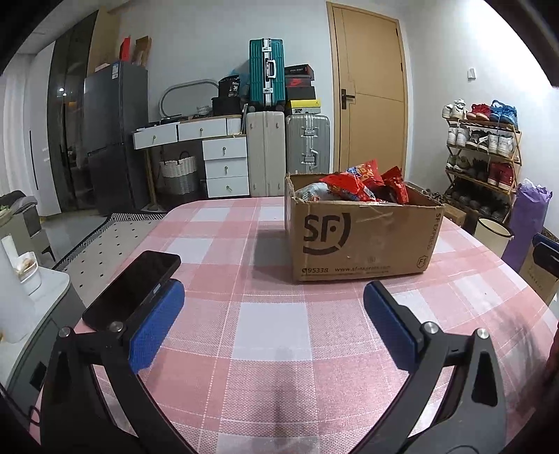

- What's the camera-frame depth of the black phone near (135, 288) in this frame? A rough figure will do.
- 225 millimeters
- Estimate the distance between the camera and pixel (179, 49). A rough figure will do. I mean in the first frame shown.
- 1528 millimeters
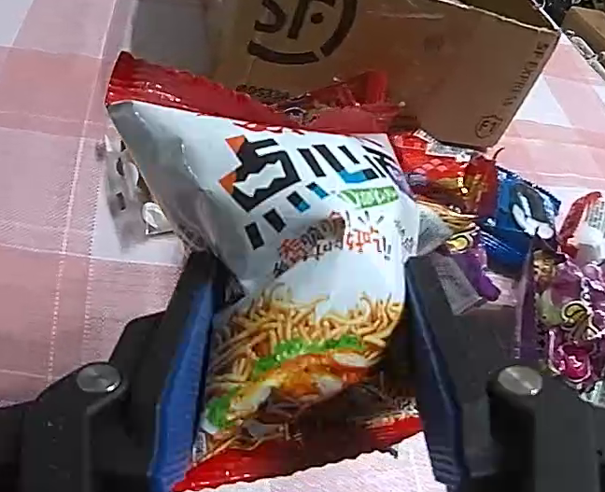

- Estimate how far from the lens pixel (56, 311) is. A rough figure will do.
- 232 millimeters
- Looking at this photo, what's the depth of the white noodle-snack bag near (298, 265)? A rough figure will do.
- 100 millimeters
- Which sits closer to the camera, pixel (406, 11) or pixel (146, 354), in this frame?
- pixel (146, 354)
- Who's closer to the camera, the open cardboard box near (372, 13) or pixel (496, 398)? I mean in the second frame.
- pixel (496, 398)
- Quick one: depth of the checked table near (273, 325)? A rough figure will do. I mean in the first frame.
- 200 millimeters
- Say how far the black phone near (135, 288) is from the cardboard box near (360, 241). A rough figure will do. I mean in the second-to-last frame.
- 284 millimeters
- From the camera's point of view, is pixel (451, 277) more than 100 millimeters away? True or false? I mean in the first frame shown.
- true
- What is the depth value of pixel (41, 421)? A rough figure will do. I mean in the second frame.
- 71 millimeters
